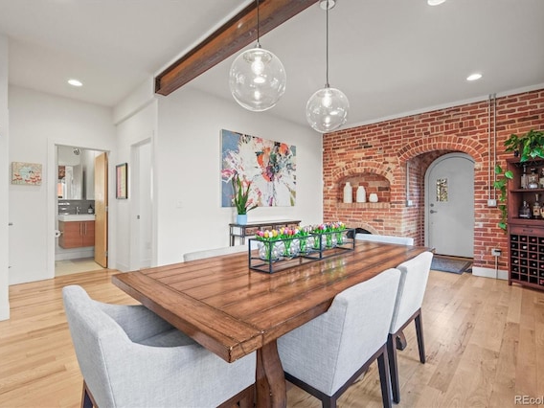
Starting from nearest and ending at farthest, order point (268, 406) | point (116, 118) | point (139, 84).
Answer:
point (268, 406) → point (139, 84) → point (116, 118)

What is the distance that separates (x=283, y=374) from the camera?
1.18m

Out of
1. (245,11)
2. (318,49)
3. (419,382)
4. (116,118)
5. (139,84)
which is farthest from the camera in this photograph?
(116,118)

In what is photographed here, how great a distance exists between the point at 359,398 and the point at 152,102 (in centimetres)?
373

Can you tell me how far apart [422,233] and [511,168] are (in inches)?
90.7

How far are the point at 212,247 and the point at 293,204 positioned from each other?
1901 millimetres

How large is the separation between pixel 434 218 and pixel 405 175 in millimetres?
1347

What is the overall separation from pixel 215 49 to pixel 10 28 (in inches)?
73.1

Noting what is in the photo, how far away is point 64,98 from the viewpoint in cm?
419

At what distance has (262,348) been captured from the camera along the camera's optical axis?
3.64 feet

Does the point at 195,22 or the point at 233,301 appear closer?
the point at 233,301

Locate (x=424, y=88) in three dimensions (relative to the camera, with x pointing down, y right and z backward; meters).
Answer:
(-1.55, 2.05, -3.84)

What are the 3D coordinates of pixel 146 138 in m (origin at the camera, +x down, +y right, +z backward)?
(-0.88, -1.69, -3.81)

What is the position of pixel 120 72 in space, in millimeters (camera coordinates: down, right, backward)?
(-1581, -1822, -3413)

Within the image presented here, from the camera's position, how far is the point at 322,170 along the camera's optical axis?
6.02 m

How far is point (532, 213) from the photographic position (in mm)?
3661

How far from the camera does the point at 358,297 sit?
1.08 m

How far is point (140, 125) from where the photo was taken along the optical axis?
3960 mm

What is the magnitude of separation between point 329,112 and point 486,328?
2.29 metres

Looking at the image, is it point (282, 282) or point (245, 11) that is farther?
point (245, 11)

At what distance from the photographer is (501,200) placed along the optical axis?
3961mm

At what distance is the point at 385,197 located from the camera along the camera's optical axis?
528 centimetres

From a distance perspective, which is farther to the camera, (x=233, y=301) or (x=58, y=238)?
(x=58, y=238)
